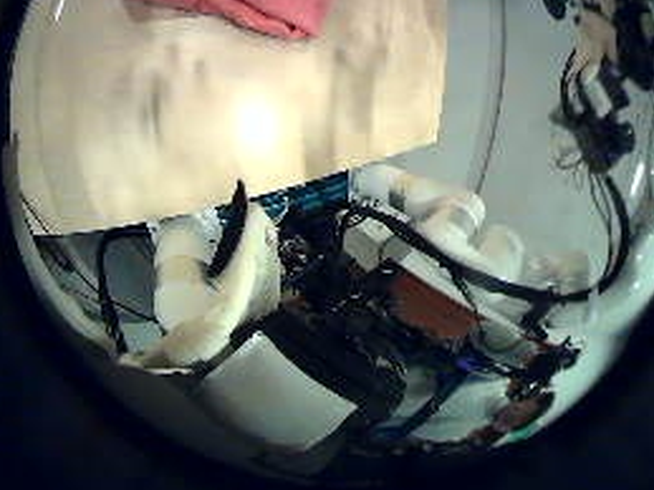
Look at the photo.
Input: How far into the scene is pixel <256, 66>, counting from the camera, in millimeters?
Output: 175 millimeters
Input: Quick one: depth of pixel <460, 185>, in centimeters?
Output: 100.0 centimeters
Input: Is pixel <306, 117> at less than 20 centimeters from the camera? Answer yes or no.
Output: no
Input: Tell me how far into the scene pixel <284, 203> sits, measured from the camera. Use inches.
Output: 16.8 inches
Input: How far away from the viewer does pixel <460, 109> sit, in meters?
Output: 0.704 meters
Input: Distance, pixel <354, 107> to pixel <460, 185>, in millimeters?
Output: 1040 millimeters
